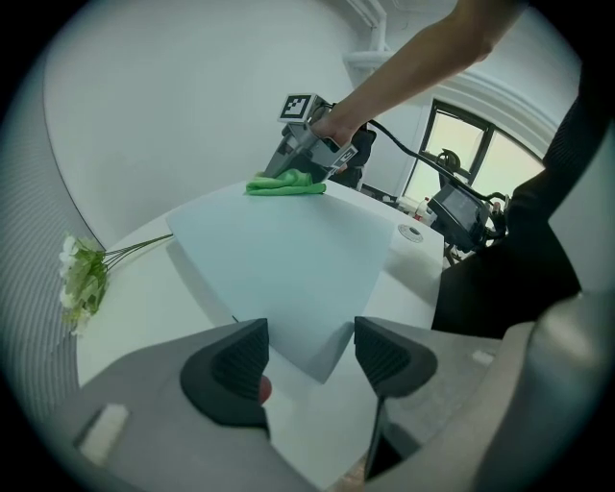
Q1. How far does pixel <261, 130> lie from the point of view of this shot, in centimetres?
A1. 109.2 cm

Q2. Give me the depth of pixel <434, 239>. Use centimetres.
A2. 29.3 cm

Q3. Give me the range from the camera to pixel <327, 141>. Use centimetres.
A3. 21.8 cm

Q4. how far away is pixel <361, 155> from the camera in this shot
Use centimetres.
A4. 141.5 cm

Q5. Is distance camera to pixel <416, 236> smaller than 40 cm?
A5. yes

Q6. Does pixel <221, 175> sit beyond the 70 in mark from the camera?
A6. no

